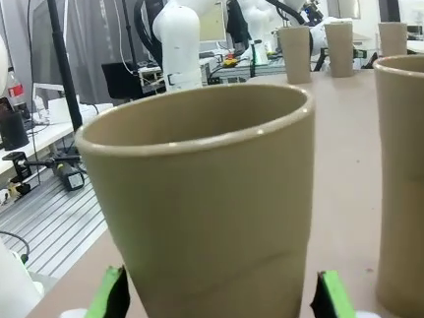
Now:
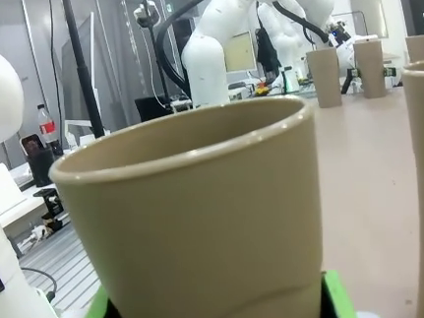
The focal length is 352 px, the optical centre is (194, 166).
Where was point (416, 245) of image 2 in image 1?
[377, 221]
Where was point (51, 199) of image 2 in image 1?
[20, 163]
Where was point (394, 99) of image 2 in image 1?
[362, 80]
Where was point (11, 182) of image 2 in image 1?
out of view
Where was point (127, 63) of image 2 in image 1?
[95, 27]
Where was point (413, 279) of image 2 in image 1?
[374, 251]
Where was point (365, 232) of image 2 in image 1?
[330, 206]
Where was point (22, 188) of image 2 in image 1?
out of view
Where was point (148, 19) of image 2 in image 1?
out of view
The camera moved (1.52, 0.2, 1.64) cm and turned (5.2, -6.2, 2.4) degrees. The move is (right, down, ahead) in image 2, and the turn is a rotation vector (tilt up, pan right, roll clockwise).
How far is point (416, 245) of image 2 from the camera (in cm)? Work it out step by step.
Match in image 1: (377, 221)
Lens distortion: too large to triangulate
Depth ≈ 26.0 cm
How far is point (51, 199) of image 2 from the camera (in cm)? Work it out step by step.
Match in image 1: (20, 163)
Lens distortion: too large to triangulate
Depth ≈ 86.1 cm
